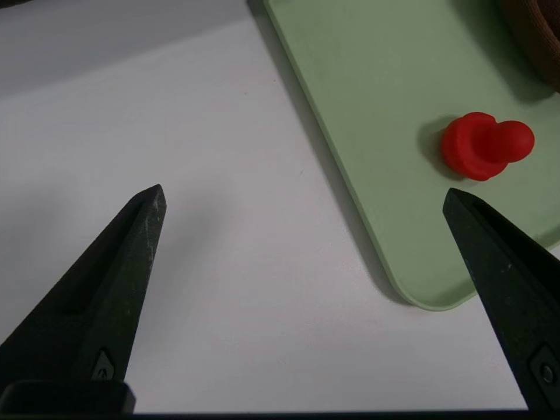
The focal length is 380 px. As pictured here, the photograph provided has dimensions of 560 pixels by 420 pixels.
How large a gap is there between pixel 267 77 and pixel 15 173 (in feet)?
0.52

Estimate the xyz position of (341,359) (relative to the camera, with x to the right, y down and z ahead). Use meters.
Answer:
(0.038, 0.093, 0.233)

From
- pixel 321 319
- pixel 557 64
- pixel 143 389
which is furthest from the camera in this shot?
pixel 557 64

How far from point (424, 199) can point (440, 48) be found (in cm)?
11.4

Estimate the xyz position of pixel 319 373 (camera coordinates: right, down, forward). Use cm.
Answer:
(2.4, 10.0, 22.9)

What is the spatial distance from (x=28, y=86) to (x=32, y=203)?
0.07 meters

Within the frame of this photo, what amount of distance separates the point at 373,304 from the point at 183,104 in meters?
0.17

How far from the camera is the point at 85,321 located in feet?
0.23

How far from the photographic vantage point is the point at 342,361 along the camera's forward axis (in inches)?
9.16

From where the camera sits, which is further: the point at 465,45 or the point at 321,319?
the point at 465,45

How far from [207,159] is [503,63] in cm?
23.5

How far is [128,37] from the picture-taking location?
22.9 cm

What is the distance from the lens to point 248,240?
0.23 metres

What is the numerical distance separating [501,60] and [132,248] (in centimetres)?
30.7

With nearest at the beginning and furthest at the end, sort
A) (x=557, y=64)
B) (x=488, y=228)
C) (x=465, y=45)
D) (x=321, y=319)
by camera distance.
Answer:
(x=488, y=228) < (x=321, y=319) < (x=557, y=64) < (x=465, y=45)

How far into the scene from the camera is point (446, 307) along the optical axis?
0.24 meters

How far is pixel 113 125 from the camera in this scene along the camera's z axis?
221 mm

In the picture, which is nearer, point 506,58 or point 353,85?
point 353,85

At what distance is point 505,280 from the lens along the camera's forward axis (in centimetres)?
9.1

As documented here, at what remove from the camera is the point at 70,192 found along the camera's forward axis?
0.693 feet

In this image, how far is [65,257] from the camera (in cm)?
20.7

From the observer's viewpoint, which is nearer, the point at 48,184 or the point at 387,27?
the point at 48,184

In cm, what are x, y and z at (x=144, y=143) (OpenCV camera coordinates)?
(-8.1, -3.9, 22.3)
